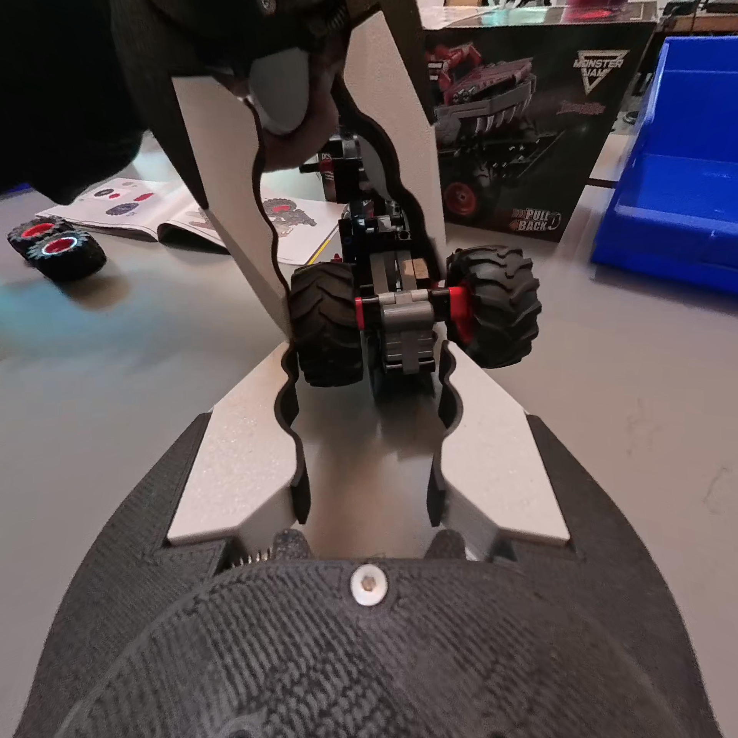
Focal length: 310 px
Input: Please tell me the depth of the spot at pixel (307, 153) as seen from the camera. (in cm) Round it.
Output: 17
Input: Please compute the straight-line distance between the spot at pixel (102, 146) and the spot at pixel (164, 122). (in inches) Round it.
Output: 5
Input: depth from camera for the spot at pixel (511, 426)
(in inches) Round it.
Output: 3
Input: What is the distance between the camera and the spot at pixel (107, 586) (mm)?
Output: 53
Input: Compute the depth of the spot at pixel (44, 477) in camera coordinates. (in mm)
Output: 185
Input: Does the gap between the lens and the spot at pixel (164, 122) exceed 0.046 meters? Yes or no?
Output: yes
